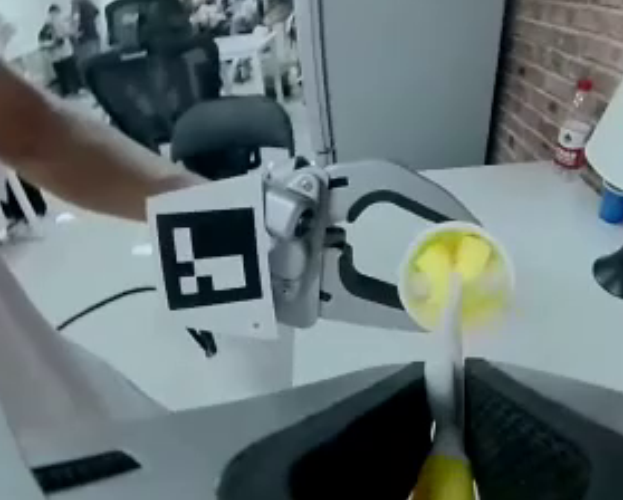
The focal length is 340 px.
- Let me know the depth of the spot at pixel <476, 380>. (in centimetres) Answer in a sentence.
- Measured from the camera, the spot at pixel <476, 380> is 9.0 cm away.
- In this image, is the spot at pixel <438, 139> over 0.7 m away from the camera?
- Yes
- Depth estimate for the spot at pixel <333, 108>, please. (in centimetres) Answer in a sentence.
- In camera coordinates, the spot at pixel <333, 108> has a depth of 87.3 cm.
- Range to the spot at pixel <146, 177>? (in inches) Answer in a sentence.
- The spot at pixel <146, 177> has a depth from the camera of 11.3 in.
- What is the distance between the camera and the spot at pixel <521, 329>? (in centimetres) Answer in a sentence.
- The distance from the camera to the spot at pixel <521, 329> is 36.4 cm.
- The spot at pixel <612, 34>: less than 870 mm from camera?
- Yes
